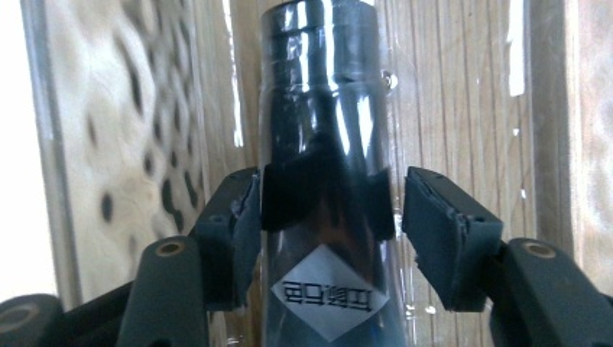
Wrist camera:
(1) Not the length, the width: how wide is the white diamond label? No need to be exact.
Solution: The white diamond label has a width of 0.02 metres.
